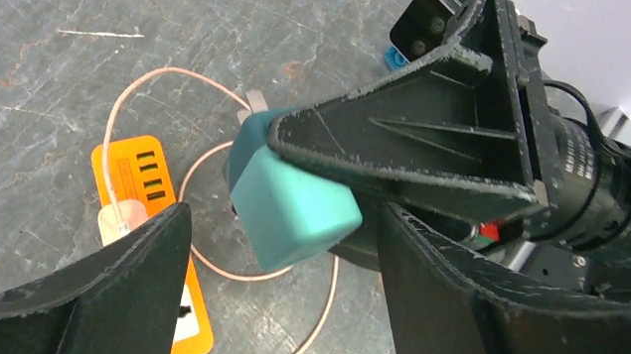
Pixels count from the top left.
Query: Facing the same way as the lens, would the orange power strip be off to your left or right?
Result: Left.
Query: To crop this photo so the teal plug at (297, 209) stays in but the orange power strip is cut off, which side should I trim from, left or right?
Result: Left.
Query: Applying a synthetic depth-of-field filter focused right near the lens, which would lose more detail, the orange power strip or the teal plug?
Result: The orange power strip.
